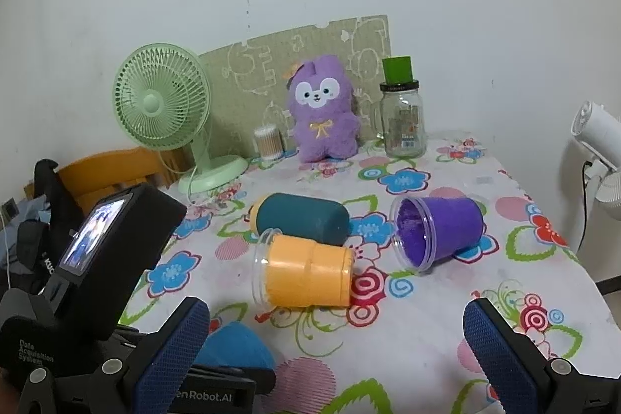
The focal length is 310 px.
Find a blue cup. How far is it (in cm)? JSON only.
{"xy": [234, 350], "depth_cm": 18.5}
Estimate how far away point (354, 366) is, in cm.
21.5
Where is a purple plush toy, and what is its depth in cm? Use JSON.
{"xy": [323, 106], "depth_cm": 57.1}
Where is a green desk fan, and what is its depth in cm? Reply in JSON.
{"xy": [164, 111], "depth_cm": 48.0}
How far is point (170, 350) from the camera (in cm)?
7.8
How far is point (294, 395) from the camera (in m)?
0.200
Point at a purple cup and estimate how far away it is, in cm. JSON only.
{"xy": [438, 231], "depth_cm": 25.7}
